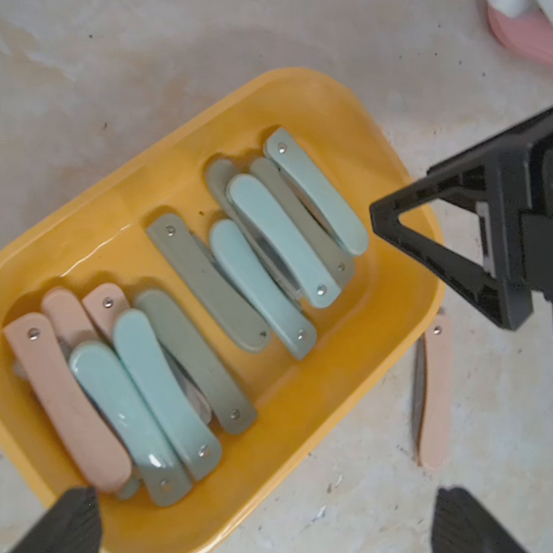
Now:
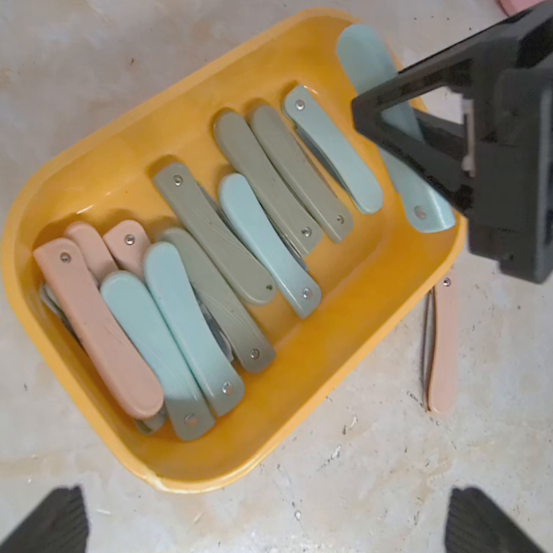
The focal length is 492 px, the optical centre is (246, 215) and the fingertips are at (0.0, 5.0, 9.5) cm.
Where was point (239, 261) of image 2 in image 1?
[232, 308]
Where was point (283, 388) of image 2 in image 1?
[263, 448]
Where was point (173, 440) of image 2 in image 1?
[149, 506]
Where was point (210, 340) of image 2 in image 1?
[184, 404]
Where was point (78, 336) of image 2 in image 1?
[45, 410]
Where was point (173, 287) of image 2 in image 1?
[142, 355]
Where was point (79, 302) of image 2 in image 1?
[44, 378]
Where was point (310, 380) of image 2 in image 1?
[292, 439]
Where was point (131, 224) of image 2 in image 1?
[109, 287]
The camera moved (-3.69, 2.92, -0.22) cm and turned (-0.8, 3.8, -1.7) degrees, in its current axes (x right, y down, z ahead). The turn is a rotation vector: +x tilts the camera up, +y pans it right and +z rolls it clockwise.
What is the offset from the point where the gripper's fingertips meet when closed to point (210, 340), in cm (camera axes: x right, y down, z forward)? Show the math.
In image 1: (184, 404)
Lens distortion: small
Without the rotation = (184, 404) rotated by (0.8, -3.8, 1.7) degrees = (145, 396)
Parallax in x = 145 − 210 = -65 px
Pixels from centre = 145 − 246 = -101 px
Depth = (focal length × move right − pixels from centre × move ahead) / parallax = (492 × (-3.69) − (-101) × (-0.22)) / (-65) = (-1815.48 − 22.22) / (-65) = -1837.7 / (-65) = 28.3 cm
Right of the camera ≈ -2.1 cm
Down from the camera ≈ 6.7 cm
Offset = (right, down, depth) − fingertips = (-2.1, 6.7, 28.3) − (0.0, 5.0, 9.5) = (-2.1, 1.7, 18.8) cm
Between the fingers? no
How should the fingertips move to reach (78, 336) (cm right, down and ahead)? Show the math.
In image 1: (45, 410)
Lens distortion: small
Without the rotation = (45, 410) rotated by (0.8, -3.8, 1.7) degrees = (1, 401)
Parallax in x = 1 − 78 = -77 px
Pixels from centre = 1 − 246 = -245 px
Depth = (focal length × move right − pixels from centre × move ahead) / parallax = (492 × (-3.69) − (-245) × (-0.22)) / (-77) = (-1815.48 − 53.9) / (-77) = -1869.38 / (-77) = 24.3 cm
Right of the camera ≈ -8.3 cm
Down from the camera ≈ 5.6 cm
Offset = (right, down, depth) − fingertips = (-8.3, 5.6, 24.3) − (0.0, 5.0, 9.5) = (-8.3, 0.6, 14.8) cm
Between the fingers? no
